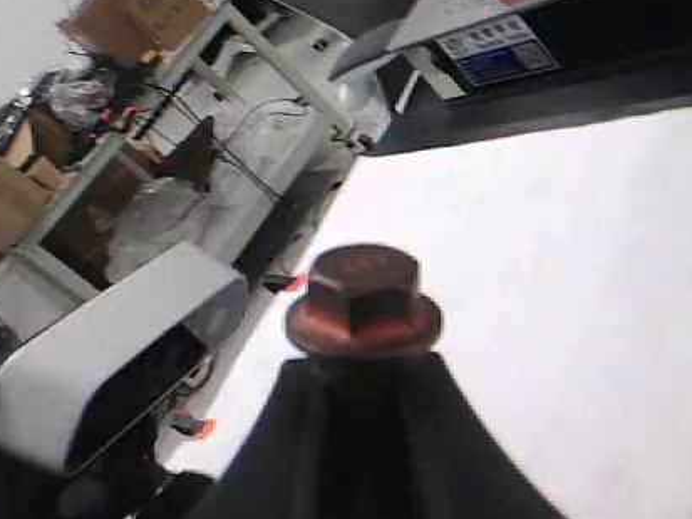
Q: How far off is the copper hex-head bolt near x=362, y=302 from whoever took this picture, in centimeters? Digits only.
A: 9.5
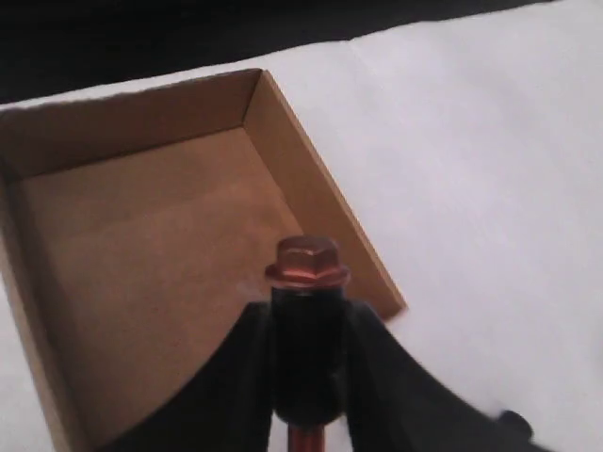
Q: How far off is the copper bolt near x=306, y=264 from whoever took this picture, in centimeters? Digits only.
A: 10.2
